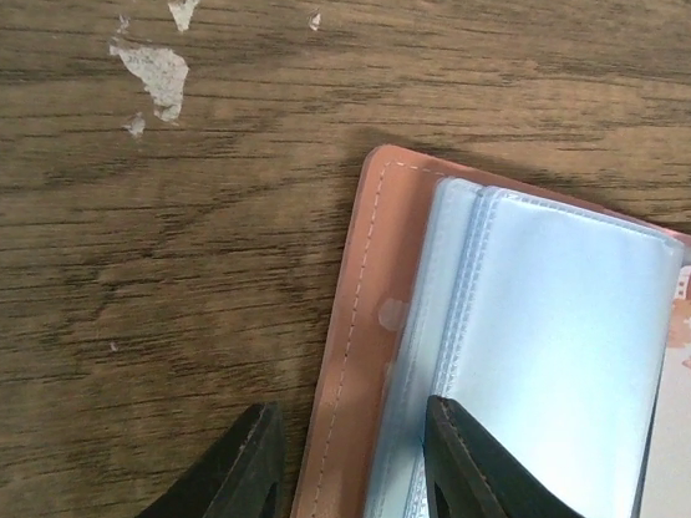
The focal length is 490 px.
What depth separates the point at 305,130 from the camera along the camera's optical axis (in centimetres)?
9.8

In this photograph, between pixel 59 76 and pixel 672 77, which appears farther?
pixel 672 77

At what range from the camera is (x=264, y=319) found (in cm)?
9.7

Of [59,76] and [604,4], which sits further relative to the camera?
[604,4]

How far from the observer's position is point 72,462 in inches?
3.49

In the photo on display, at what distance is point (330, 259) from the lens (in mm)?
101

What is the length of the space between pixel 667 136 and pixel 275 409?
119 millimetres

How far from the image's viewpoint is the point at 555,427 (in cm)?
10.4

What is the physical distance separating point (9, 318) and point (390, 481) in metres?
0.076

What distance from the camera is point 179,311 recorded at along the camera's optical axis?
0.093m

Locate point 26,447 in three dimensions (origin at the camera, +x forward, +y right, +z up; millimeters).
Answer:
(87, -56, -33)

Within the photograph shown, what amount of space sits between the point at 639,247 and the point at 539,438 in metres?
0.048

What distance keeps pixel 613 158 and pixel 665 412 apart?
0.063 meters

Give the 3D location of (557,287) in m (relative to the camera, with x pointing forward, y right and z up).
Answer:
(0.101, 0.044, -0.006)

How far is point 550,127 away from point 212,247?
0.270 feet

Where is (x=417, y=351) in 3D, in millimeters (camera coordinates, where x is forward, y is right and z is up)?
(96, 14, -18)

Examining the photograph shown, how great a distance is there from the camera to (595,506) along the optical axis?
0.359 ft

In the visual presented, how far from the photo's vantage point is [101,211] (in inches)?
3.46

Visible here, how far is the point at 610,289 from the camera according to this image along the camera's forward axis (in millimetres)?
105

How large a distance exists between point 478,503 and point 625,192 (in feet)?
0.308
